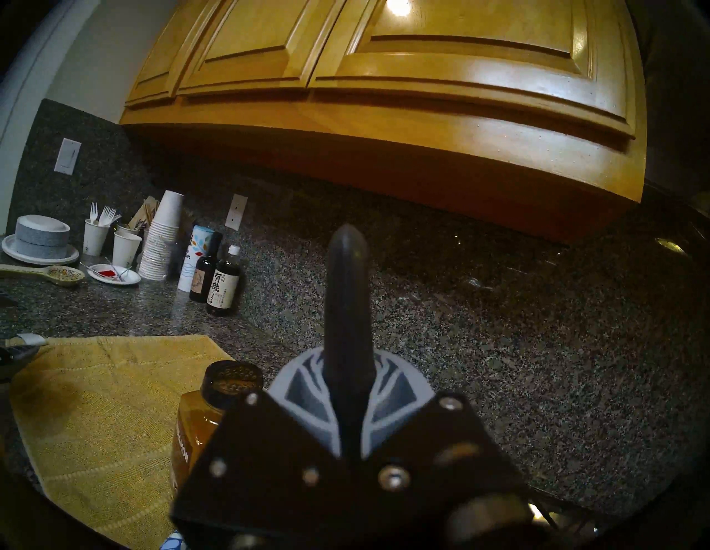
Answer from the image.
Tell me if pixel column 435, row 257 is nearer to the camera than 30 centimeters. no
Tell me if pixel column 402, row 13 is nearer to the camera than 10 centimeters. no
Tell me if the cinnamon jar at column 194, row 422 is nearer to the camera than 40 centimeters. yes
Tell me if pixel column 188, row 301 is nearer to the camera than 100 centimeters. yes
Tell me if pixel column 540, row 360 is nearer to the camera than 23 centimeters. no
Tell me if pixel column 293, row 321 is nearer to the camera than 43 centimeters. no
